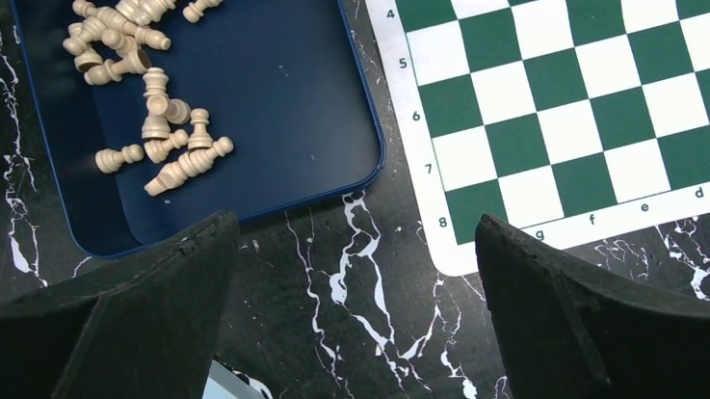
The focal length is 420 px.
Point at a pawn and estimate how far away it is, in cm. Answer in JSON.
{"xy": [110, 158], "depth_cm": 27.6}
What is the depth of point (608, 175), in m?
0.28
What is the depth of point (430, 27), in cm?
28.6
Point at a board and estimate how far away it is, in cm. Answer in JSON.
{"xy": [578, 49], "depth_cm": 28.3}
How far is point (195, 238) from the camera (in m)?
0.11
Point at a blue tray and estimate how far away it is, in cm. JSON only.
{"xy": [260, 64], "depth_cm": 28.8}
